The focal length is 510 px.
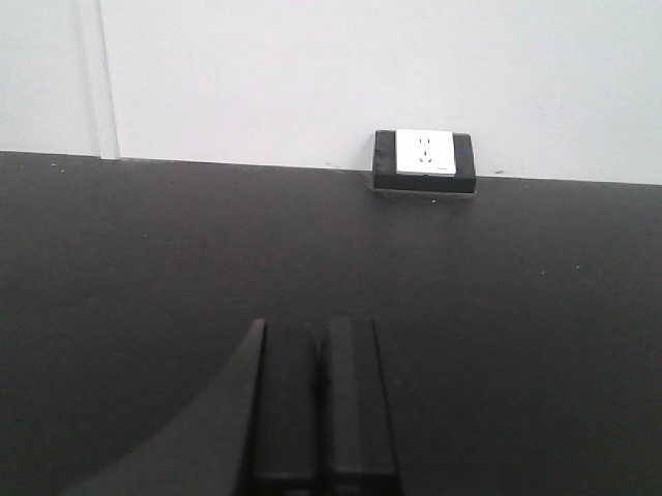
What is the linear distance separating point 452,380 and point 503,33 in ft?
1.81

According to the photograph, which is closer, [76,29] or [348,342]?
[348,342]

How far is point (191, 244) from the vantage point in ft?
1.86

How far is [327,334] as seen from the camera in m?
0.11

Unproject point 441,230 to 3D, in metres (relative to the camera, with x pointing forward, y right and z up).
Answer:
(0.622, 0.150, -0.005)

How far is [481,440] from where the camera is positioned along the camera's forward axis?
1.069 ft

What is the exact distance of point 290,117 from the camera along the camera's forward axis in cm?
80.5

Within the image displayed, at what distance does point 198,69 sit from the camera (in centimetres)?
78.4

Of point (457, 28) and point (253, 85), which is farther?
point (253, 85)

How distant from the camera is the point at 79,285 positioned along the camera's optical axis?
48.0 cm

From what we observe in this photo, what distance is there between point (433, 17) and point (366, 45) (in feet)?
0.33

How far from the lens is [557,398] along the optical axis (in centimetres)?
36.4

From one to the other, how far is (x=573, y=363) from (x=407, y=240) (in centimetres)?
23.5

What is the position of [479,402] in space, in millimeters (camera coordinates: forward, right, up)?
(357, 112, -121)

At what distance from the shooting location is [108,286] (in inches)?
18.88

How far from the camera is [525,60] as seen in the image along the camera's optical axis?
74.6 centimetres

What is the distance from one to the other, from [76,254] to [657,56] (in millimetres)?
805

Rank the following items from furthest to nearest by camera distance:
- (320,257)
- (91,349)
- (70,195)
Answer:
(70,195) > (320,257) > (91,349)

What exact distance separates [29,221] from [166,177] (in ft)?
0.67

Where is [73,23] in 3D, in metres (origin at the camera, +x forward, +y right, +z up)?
(0.768, -0.361, 0.304)

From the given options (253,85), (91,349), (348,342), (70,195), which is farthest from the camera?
(253,85)

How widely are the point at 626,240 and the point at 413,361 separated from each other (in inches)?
14.92

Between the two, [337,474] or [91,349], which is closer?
[337,474]
